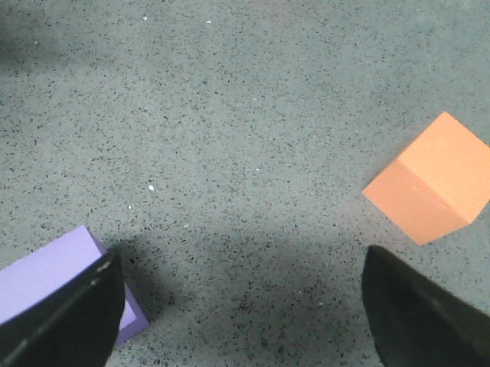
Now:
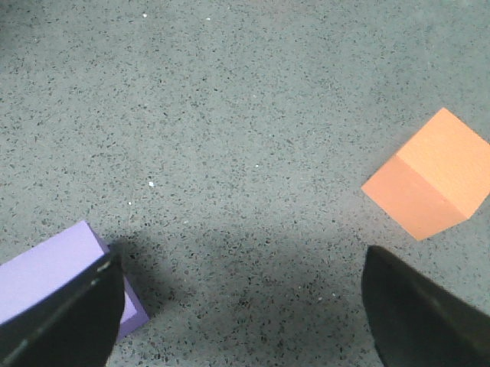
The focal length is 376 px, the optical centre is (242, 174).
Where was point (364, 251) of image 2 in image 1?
[365, 254]
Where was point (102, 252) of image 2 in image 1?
[102, 254]
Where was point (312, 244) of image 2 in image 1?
[313, 248]
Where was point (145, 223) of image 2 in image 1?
[145, 227]
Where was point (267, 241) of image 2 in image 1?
[267, 245]
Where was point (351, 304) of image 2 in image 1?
[352, 309]
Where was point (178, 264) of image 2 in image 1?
[178, 268]
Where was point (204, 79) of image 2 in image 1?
[205, 82]
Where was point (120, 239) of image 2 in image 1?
[120, 243]
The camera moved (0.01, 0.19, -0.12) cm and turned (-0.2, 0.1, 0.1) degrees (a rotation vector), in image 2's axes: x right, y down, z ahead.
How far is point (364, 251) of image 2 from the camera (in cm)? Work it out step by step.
In image 1: (365, 254)
Lens distortion: small
With the camera's turn undone = (365, 254) rotated by (0.2, -0.1, -0.1) degrees = (364, 252)
Parallax in y = 252 - 251 = 1 px, too small to triangulate
Depth ~ 28.6 cm
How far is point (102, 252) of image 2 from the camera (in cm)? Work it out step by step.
In image 1: (102, 254)
Lens distortion: small
With the camera's turn undone = (102, 254) rotated by (0.2, -0.1, -0.1) degrees = (101, 253)
Parallax in x = 101 - 102 = -1 px, too small to triangulate
Depth ~ 20.5 cm
